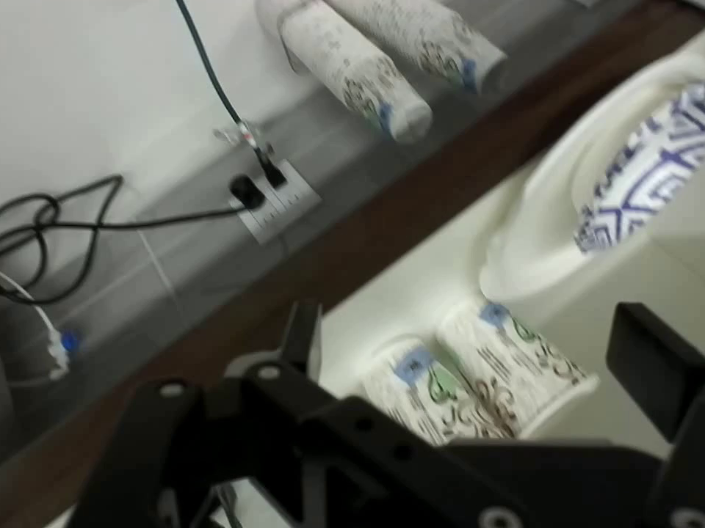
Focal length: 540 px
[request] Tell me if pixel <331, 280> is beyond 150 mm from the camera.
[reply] Yes.
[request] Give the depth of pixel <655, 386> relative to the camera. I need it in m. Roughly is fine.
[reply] Roughly 0.13 m from the viewpoint.
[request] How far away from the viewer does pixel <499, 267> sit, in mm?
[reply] It's 406 mm away.
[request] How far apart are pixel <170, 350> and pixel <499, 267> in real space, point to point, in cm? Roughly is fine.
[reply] They're about 24 cm apart.
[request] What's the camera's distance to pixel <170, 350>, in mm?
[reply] Around 357 mm.
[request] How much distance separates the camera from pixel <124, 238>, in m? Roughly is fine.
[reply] It's about 0.87 m away.
